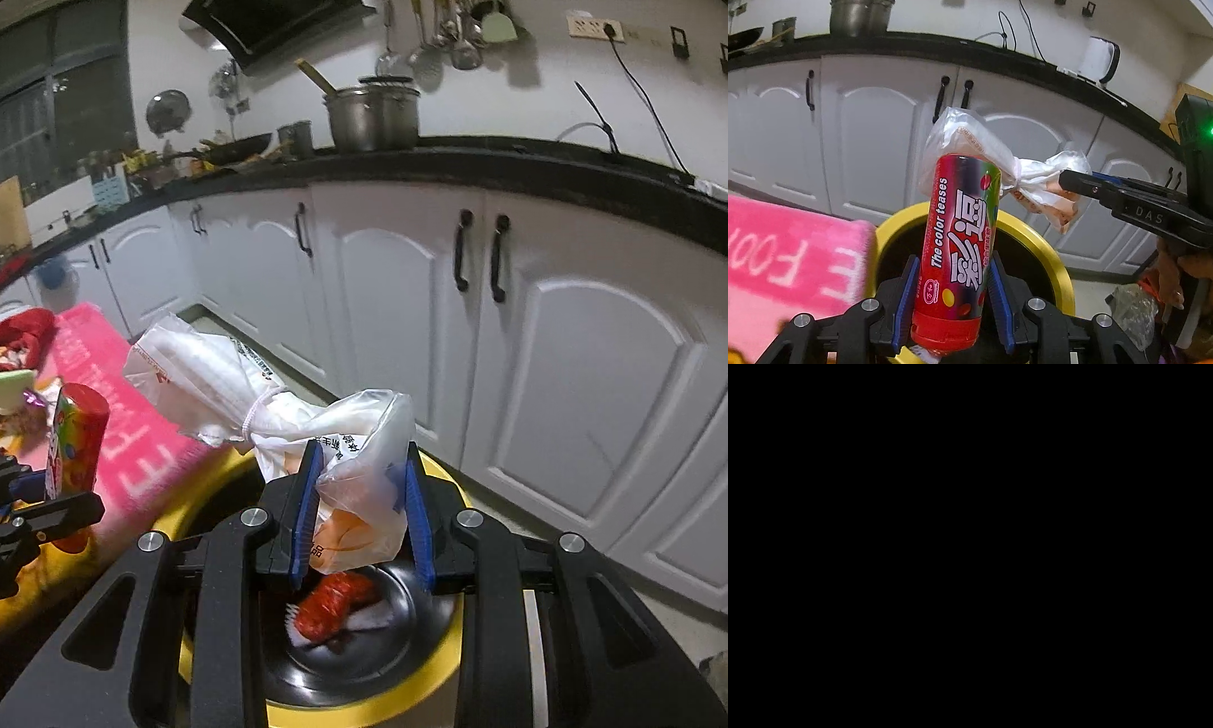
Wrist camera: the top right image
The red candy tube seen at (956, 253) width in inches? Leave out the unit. 1.2
